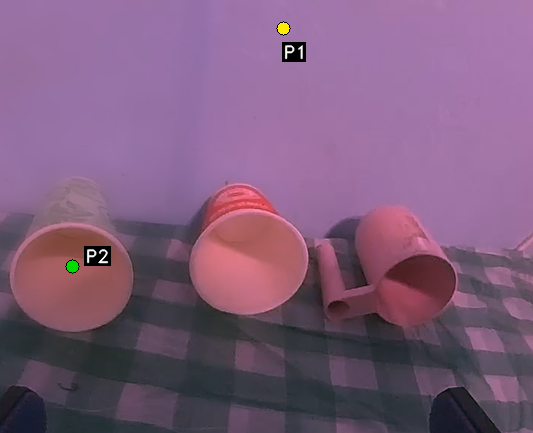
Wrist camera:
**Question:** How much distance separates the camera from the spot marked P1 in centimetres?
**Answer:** 38.3

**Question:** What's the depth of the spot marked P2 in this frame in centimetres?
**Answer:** 33.1

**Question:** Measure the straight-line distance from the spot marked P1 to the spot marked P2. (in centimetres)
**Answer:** 26.4

